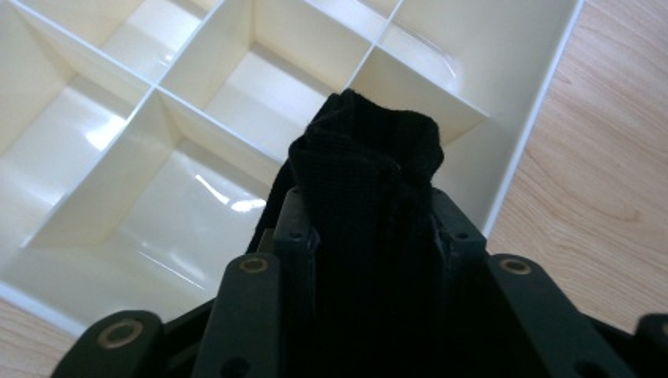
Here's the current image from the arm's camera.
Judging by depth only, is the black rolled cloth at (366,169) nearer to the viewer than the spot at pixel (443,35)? Yes.
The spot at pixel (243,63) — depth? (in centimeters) Approx. 17.6 cm.
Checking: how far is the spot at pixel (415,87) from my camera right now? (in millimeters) Approx. 148 mm.
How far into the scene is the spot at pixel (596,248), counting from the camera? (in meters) Approx. 0.199 m.
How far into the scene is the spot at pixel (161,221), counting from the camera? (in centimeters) Approx. 15.4 cm.
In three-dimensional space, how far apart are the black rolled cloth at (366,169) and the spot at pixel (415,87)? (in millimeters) Approx. 87 mm.
